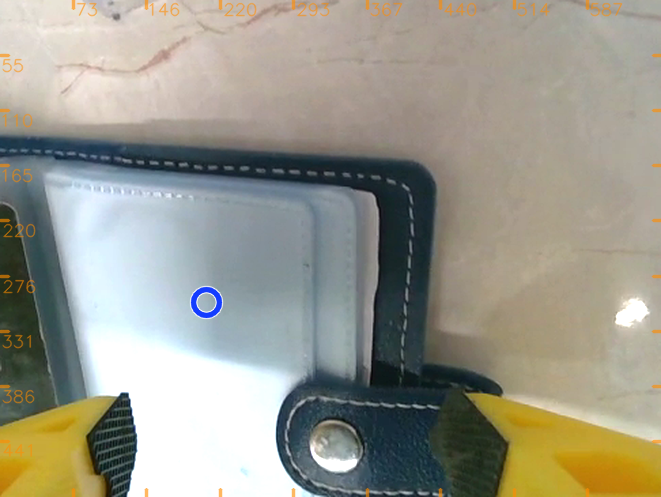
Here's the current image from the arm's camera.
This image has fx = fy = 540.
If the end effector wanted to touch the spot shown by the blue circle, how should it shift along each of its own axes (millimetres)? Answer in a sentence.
Measured from the fingertips in the gripper frame, the spot shown by the blue circle lies 15 mm left, 14 mm up and 16 mm forward.

